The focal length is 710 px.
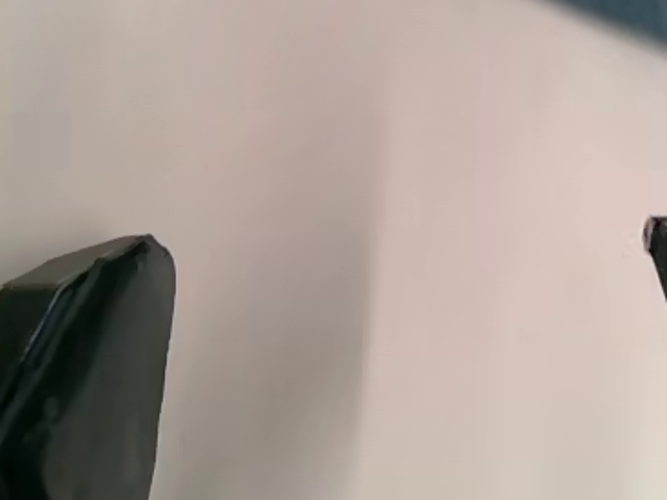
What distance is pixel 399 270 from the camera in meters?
0.157

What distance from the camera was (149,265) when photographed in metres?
0.090

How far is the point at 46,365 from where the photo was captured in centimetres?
6.4

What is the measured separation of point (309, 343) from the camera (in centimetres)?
13.9

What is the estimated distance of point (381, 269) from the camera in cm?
15.5

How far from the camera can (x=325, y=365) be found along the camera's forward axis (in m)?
0.140

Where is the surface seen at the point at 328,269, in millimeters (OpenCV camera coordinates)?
(-1, 4, 147)

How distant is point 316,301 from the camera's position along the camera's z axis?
143 mm

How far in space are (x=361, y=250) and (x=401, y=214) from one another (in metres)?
0.015

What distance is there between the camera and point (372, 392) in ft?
0.477

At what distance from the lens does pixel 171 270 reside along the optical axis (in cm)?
9.8

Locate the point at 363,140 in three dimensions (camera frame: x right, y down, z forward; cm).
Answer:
(0.7, -2.5, 16.1)

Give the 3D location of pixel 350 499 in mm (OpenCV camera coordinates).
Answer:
(3, 46, 134)
